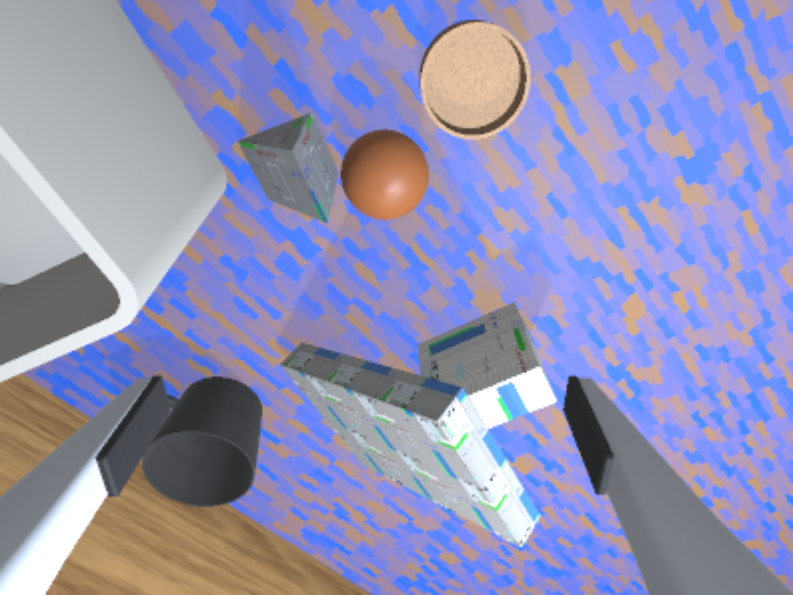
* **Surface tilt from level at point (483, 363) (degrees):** 90 deg
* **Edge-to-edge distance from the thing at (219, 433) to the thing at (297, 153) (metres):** 0.20 m
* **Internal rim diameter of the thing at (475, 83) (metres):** 0.07 m
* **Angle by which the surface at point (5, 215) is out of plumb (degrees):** 90 deg
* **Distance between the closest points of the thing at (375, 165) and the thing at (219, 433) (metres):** 0.23 m
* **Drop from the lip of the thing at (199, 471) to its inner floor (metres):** 0.08 m
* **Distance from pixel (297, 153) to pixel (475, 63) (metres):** 0.16 m
